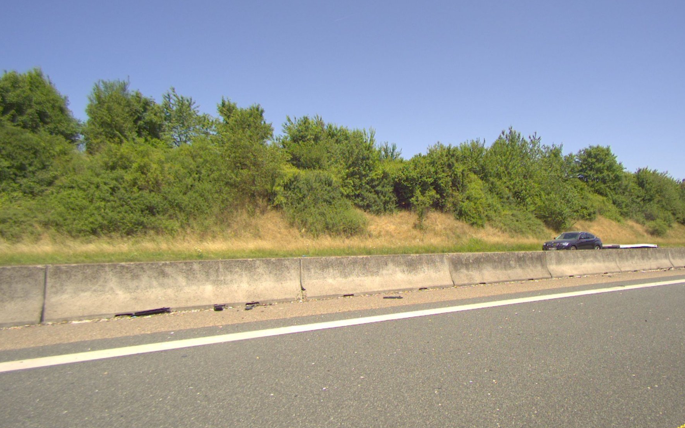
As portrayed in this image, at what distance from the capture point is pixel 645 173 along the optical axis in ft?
227

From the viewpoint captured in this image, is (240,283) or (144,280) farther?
(240,283)

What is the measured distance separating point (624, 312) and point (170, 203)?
88.9ft

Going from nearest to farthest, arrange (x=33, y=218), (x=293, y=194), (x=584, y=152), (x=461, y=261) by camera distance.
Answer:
(x=461, y=261) → (x=33, y=218) → (x=293, y=194) → (x=584, y=152)

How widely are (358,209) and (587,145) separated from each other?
5670 centimetres

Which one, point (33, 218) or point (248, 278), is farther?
point (33, 218)

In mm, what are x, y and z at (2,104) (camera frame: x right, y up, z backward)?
(-26218, 8084, -30701)

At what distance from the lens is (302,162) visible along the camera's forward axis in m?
39.4

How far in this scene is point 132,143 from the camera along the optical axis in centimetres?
2752

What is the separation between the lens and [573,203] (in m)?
53.2

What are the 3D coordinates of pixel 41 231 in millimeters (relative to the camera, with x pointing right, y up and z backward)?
(-17303, -994, -22622)

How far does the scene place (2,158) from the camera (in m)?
23.9

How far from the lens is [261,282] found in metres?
7.23

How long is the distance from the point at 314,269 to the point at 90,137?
2752 centimetres

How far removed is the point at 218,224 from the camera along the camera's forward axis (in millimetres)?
28304

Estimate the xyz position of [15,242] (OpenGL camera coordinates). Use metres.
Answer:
(-17.85, -1.52, -21.56)

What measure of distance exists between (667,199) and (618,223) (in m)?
18.4

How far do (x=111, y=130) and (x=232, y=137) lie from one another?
9112mm

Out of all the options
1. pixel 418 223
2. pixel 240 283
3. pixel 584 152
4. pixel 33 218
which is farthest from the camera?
pixel 584 152

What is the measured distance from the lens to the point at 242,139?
30.4 metres

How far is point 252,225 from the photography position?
96.5ft

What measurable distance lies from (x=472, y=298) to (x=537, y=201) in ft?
165

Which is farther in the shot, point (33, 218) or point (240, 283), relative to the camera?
point (33, 218)
